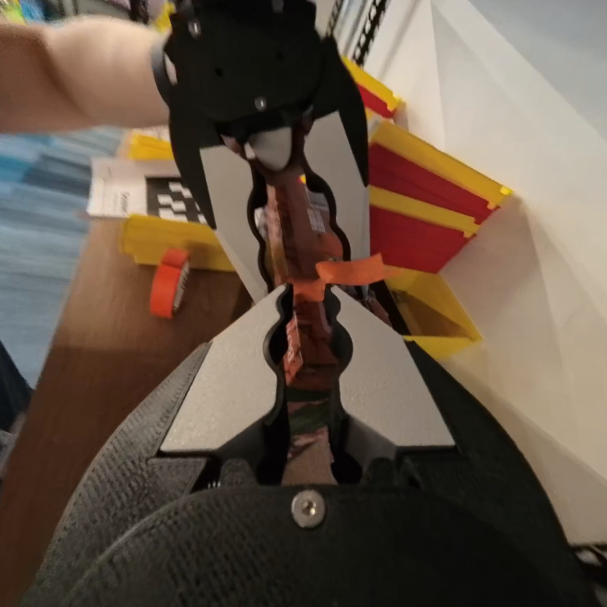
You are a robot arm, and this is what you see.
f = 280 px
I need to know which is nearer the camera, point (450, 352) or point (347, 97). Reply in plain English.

Point (347, 97) is closest.

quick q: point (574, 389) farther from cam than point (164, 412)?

yes

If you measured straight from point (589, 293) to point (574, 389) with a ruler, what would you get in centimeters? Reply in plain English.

13.4 cm

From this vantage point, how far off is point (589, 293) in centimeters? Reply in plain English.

About 37.3 cm.

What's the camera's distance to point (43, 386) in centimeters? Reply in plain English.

It's 31.3 cm away.

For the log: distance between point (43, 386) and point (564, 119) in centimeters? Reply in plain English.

Looks like 77.4 cm.

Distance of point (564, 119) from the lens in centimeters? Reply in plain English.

It's 42.3 cm away.

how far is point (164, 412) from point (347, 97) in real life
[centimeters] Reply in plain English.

Approximately 16.4 cm.

